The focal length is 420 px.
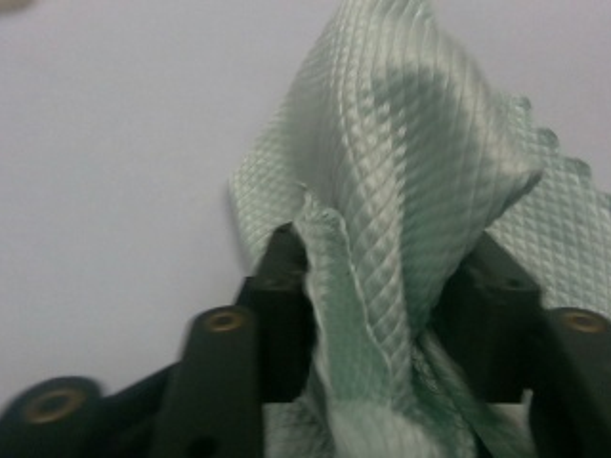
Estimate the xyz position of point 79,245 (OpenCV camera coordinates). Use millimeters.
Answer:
(-72, 5, 138)

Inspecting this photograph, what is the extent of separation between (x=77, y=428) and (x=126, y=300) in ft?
0.262

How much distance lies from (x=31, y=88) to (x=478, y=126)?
16.9 cm

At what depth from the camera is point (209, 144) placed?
15.1 centimetres

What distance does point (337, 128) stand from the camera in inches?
3.38

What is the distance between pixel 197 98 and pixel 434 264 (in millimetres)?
117

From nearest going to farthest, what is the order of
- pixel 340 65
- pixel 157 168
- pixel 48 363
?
pixel 340 65, pixel 48 363, pixel 157 168

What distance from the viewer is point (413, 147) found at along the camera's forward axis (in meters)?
0.086

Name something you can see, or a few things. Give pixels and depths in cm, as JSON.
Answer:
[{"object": "waffle-weave cloth", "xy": [413, 172], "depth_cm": 8.6}]

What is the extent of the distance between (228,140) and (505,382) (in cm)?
11.8

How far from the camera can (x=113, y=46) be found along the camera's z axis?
17.5cm

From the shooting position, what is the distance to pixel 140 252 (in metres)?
0.135

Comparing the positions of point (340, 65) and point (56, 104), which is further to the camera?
point (56, 104)

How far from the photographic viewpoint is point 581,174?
121 mm

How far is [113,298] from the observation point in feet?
0.425

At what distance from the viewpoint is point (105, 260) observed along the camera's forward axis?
13.5cm

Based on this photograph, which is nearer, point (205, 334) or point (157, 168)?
point (205, 334)

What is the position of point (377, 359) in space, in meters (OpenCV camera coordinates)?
(0.014, 0.025, 0.079)
